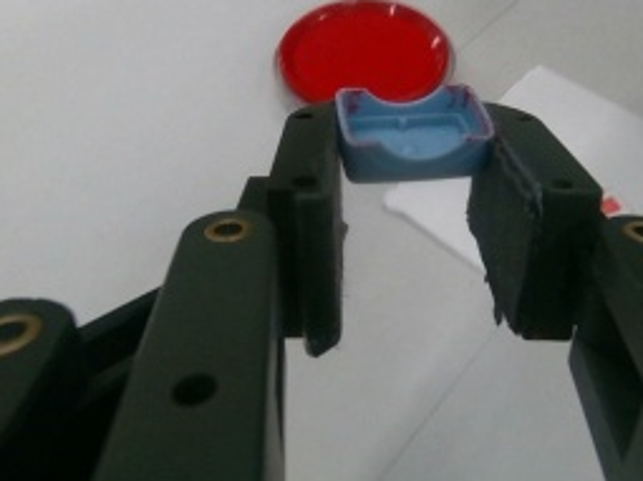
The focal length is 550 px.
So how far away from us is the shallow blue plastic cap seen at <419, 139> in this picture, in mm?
It's roughly 85mm from the lens.
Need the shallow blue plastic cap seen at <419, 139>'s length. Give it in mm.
23mm, roughly.
